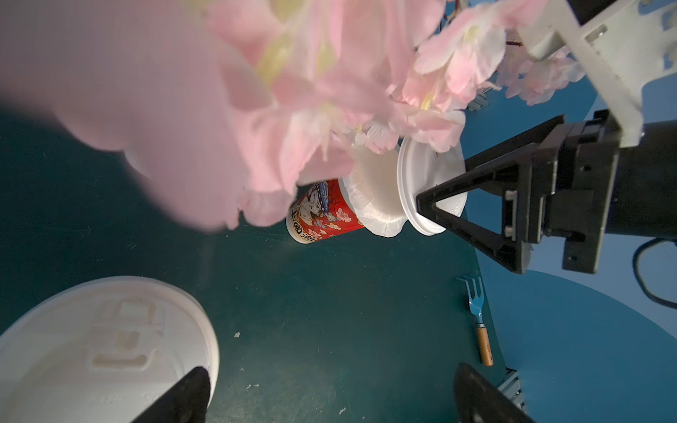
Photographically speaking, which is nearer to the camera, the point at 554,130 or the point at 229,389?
the point at 554,130

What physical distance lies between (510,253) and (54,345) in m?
0.231

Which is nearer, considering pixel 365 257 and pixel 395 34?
pixel 395 34

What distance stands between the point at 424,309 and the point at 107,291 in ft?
1.601

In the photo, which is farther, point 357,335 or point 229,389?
point 357,335

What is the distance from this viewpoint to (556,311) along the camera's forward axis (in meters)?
0.550

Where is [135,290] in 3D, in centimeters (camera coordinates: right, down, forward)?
(-10.0, 3.6, 11.5)

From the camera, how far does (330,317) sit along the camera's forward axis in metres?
0.360

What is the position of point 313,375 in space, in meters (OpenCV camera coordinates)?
(-0.035, 0.212, 0.323)

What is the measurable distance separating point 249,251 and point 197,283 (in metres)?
0.068

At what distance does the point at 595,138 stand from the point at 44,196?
16.18 inches

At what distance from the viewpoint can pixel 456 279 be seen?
1.866ft

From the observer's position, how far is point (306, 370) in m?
0.320

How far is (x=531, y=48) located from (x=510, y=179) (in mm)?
61

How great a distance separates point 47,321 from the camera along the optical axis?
0.096 metres

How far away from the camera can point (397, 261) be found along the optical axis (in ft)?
1.541

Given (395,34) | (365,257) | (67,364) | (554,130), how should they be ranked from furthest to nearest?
1. (365,257)
2. (554,130)
3. (67,364)
4. (395,34)

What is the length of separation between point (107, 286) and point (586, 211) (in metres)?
0.234

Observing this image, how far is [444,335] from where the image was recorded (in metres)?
0.498

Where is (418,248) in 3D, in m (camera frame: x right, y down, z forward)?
(0.166, 0.075, 0.514)

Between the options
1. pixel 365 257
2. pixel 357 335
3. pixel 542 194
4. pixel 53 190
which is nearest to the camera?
pixel 542 194

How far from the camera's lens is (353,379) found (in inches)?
14.05

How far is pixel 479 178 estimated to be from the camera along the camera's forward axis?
157 millimetres
